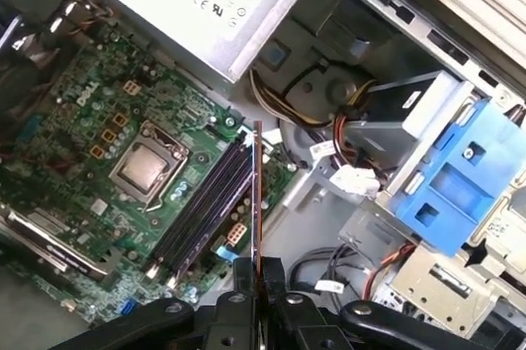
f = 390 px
For a robot that picked up the green motherboard at (x=121, y=143), which way would it carry it to reach the blue drive bracket, left or right in the frame?
=> right
Does the blue drive bracket have a width above 0.08 m? Reply YES or NO.
=> NO
If someone dragged the blue drive bracket to the green motherboard at (x=121, y=143), would that drag bring the object closer to the camera or farther from it?
=> farther
